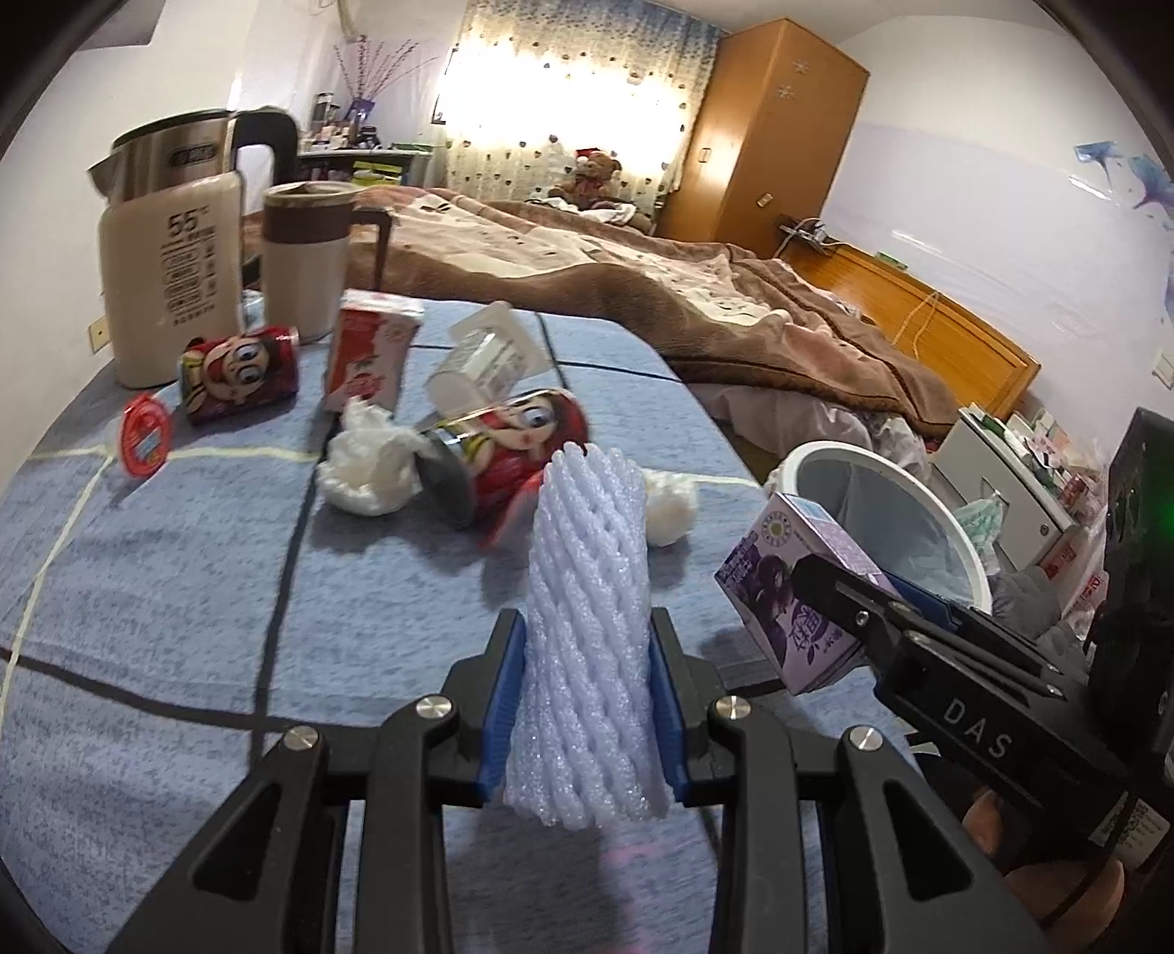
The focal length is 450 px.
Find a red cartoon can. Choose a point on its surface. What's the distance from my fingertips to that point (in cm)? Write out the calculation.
Where the fingertips would meet: at (579, 622), depth ≈ 13.1 cm
Red cartoon can: at (491, 448), depth ≈ 19.8 cm
Ahead = object depth − fingertip depth = 19.8 − 13.1 = 6.7 cm
Right of the fingertips ≈ -4.0 cm
Down from the fingertips ≈ -6.0 cm
Straight-line distance = √(ahead² + right² + down²) = √(6.7² + (-4.0)² + (-6.0)²) = 9.8 cm
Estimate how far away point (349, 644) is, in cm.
15.5
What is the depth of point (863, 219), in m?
1.456
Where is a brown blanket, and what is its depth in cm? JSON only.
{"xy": [491, 260], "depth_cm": 77.5}
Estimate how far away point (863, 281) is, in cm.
140.9
